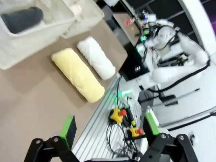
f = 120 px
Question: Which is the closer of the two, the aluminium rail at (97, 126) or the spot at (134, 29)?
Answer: aluminium rail at (97, 126)

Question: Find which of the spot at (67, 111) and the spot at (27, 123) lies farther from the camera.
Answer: spot at (67, 111)

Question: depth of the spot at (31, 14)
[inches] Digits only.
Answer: 12.0

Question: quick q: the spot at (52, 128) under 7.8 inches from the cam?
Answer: No.

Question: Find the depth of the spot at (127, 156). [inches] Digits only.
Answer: 28.7

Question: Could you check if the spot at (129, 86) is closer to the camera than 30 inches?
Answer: No.

